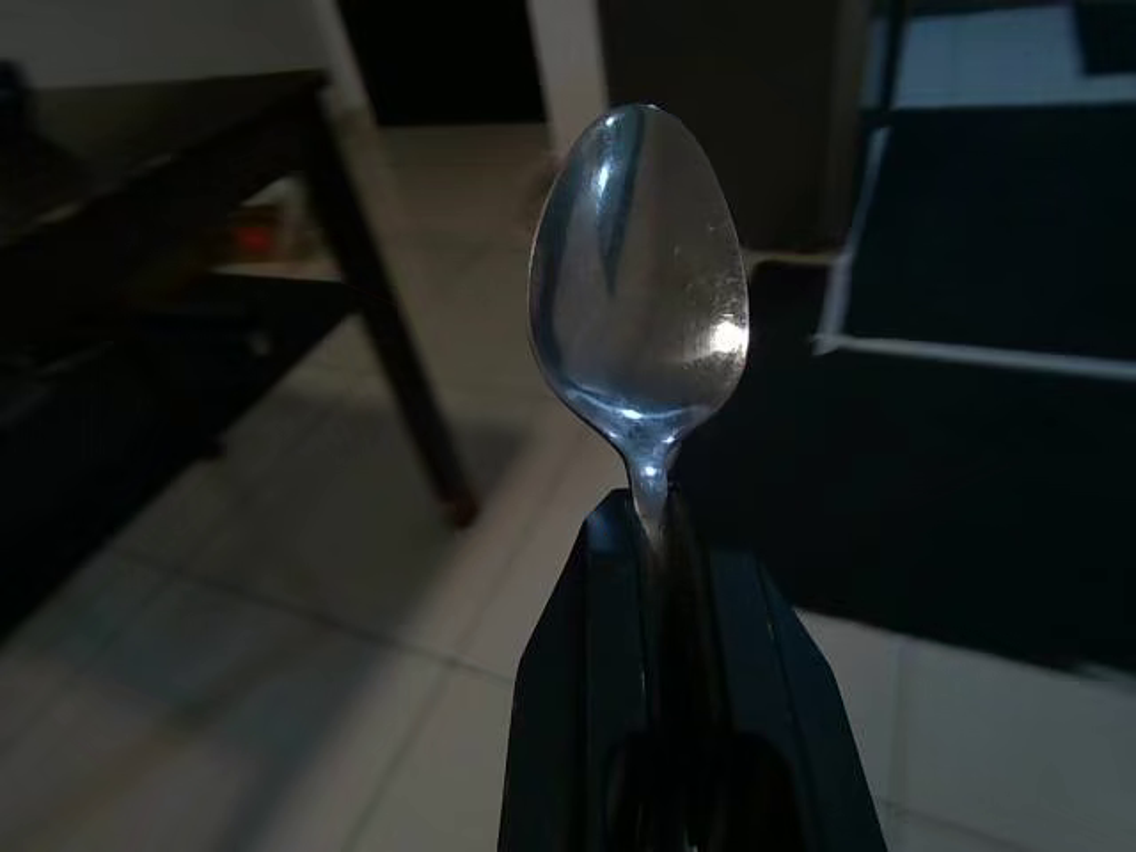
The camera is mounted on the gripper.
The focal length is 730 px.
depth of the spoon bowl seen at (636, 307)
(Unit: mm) around 123 millimeters
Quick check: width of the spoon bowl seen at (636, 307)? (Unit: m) around 0.039 meters
